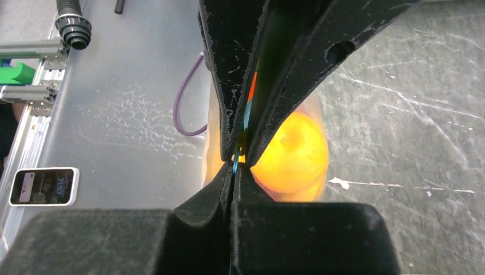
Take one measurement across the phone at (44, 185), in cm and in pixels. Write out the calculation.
True size: about 7.7 cm
Edges: (44, 168), (44, 205)
Size in pixels = 205 - 168 = 37 px
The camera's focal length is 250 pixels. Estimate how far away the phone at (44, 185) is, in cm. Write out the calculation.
Depth = focal length * true size / size in pixels = 250 * 7.7 / 37 = 52.0 cm
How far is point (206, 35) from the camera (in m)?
0.073
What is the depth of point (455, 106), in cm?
41.2
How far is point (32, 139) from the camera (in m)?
0.555
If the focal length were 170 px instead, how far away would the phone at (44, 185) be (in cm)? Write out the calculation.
Depth = focal length * true size / size in pixels = 170 * 7.7 / 37 = 35.4 cm
